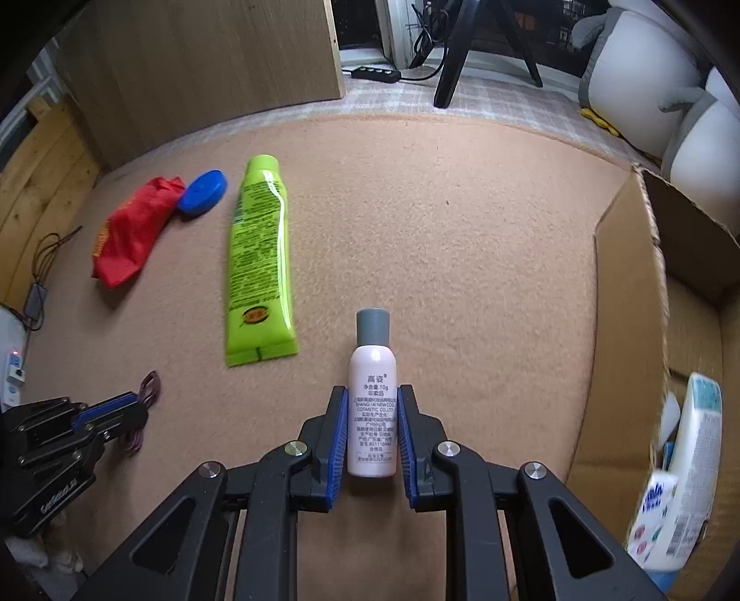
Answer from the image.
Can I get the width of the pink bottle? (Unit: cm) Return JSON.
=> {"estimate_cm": 1.9}
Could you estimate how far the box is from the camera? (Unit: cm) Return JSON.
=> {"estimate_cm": 10.2}
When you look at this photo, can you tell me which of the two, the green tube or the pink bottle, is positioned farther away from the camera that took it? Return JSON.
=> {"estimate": "green tube"}
